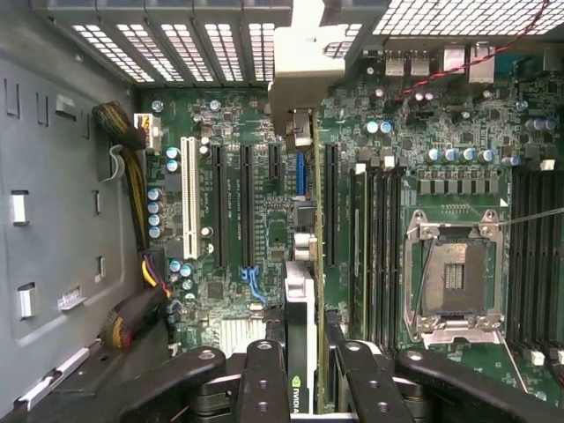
depth to the gpu near (300, 322): 13.3 centimeters
distance camera to the open CPU socket near (455, 278): 26.4 centimeters
the spot at (493, 404) range from camera: 7.8 centimeters
excess range of the spot at (264, 130) relative to the spot at (62, 262): 9.0 centimeters
the spot at (220, 188) camera range: 24.7 centimeters
spatial distance the open CPU socket near (455, 278) to the gpu near (300, 322): 18.1 centimeters
